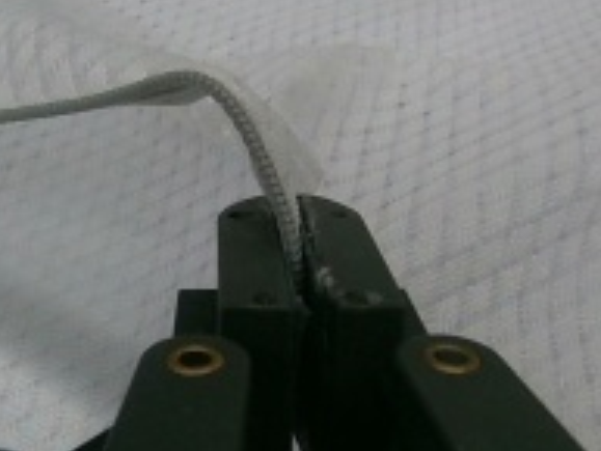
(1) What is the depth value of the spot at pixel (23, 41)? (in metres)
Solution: 0.193m.
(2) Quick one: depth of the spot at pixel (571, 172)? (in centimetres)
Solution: 17.1cm.
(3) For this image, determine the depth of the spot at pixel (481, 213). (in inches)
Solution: 6.4in.
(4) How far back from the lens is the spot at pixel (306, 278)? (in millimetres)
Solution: 90mm.
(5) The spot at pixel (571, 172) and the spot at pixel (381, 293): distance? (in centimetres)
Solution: 10.8cm.
